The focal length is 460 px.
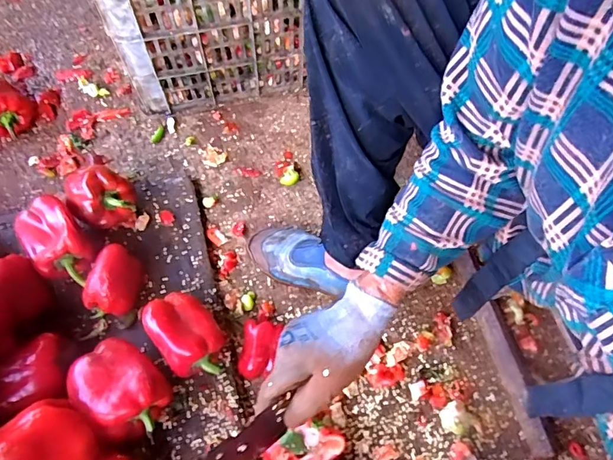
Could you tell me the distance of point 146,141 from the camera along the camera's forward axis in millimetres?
837

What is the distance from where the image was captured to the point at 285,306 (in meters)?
0.702

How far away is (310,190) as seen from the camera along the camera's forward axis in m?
0.787

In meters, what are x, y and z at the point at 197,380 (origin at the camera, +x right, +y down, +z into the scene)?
(-0.149, 0.207, 0.635)

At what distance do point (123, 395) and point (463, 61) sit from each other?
1.660ft

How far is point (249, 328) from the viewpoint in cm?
66.6

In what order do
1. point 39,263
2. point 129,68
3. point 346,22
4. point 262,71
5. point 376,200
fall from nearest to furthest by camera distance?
point 346,22 → point 376,200 → point 39,263 → point 129,68 → point 262,71

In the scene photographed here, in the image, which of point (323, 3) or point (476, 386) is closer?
point (323, 3)

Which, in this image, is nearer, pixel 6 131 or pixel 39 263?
pixel 39 263

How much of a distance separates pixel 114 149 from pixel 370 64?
0.541 m

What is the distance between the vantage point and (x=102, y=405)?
0.533 metres

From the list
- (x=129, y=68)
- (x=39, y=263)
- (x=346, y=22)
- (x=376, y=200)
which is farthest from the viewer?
(x=129, y=68)

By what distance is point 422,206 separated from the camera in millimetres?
414

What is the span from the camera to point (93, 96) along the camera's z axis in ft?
2.840

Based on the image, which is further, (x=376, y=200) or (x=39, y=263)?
(x=39, y=263)

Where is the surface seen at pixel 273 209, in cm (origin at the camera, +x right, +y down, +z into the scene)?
(-5.4, -3.4, 77.0)

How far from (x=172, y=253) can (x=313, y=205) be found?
241 millimetres

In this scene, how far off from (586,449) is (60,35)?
3.825 ft

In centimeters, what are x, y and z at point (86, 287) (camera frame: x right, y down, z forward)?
(-30.3, 7.9, 63.8)

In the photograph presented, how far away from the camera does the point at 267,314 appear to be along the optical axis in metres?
0.694

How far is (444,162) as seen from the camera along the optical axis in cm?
40.9

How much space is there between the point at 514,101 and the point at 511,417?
1.606 ft
